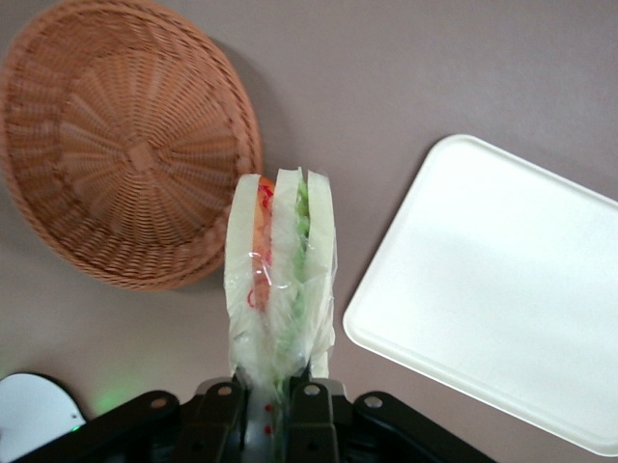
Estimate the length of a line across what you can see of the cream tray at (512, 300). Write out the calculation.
Physical size ≈ 27.2 cm
Edge pixels: (475, 398), (573, 183)
Size in the image = √((573 − 475)² + (398 − 183)²) = 236 px
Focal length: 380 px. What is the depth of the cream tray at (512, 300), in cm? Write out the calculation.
Distance = focal length × physical size / size in the image = 380 × 27.2 / 236 = 43.8 cm
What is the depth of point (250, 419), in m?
0.117
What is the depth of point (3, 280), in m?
0.518
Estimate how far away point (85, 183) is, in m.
0.437
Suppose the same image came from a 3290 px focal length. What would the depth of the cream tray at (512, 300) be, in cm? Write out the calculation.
Distance = focal length × physical size / size in the image = 3290 × 27.2 / 236 = 379.2 cm
